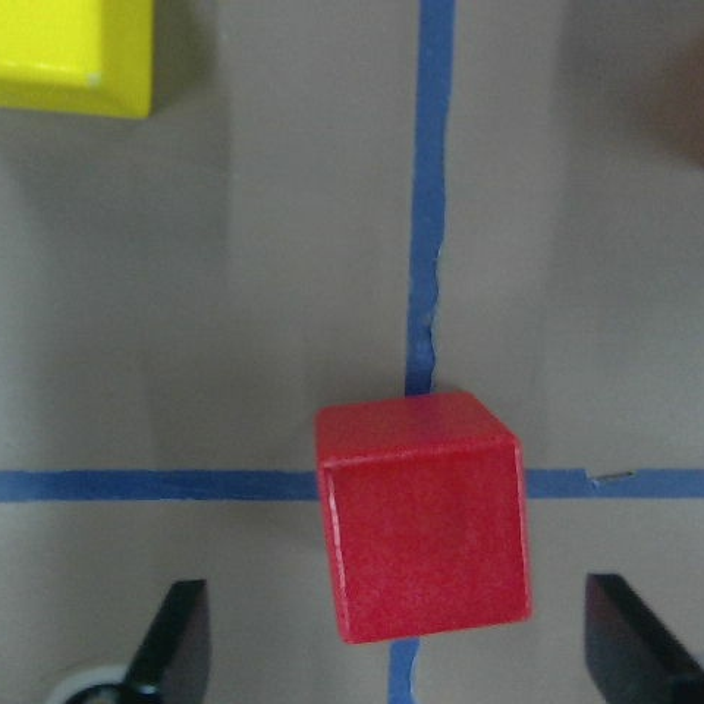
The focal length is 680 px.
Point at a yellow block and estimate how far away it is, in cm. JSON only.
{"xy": [34, 55], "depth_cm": 13.8}
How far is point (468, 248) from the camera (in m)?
0.200
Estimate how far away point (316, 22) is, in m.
0.185
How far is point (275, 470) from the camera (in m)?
0.210
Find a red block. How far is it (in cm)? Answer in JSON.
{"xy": [418, 473], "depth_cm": 16.1}
